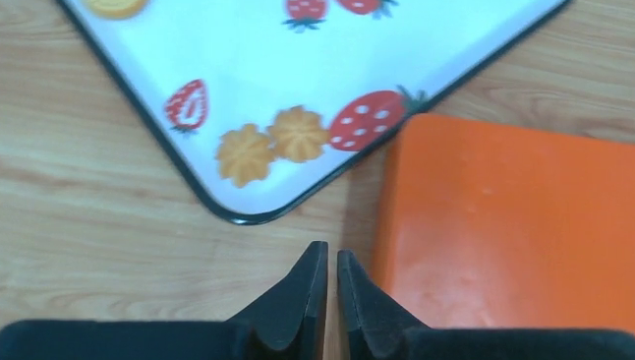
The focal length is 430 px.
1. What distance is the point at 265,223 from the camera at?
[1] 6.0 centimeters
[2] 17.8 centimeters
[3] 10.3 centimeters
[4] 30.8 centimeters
[4]
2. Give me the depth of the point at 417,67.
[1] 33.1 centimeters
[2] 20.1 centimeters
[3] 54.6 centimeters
[1]
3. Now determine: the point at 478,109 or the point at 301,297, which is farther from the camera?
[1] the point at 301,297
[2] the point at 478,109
[2]
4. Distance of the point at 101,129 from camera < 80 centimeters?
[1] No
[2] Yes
[2]
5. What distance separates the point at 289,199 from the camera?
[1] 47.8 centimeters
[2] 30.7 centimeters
[2]
